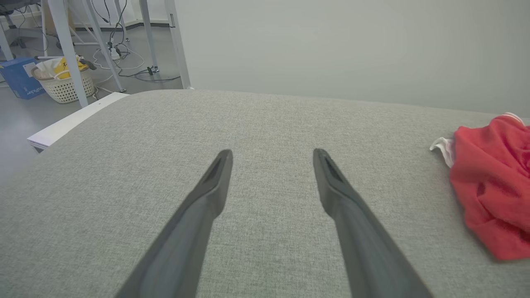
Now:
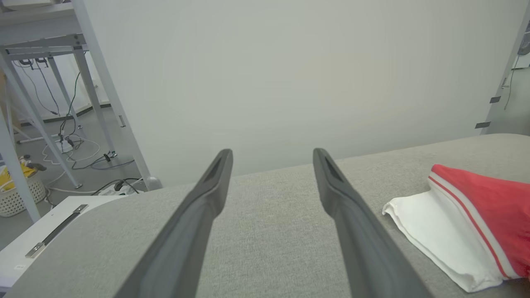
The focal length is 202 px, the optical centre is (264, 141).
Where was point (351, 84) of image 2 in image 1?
[428, 26]
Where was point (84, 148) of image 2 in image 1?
[130, 59]
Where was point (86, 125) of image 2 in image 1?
[133, 39]
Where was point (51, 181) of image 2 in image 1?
[100, 81]
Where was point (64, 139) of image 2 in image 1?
[113, 47]
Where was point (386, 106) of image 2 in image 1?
[458, 65]
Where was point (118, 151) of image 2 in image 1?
[160, 68]
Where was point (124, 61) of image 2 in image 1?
out of view
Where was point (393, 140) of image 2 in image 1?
[451, 108]
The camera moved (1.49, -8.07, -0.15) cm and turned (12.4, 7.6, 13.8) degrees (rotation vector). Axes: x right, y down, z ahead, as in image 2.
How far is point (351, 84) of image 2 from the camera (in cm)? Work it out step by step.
Match in image 1: (428, 26)
Lens distortion: too large to triangulate
Depth ≈ 57.2 cm
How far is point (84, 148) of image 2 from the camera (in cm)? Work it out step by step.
Match in image 1: (130, 59)
Lens distortion: small
With the camera's turn undone = (130, 59) rotated by (-12.4, -7.6, -13.8) degrees = (83, 139)
Shift in y = 139 − 148 = -9 px, too small to triangulate
Depth ≈ 155.9 cm
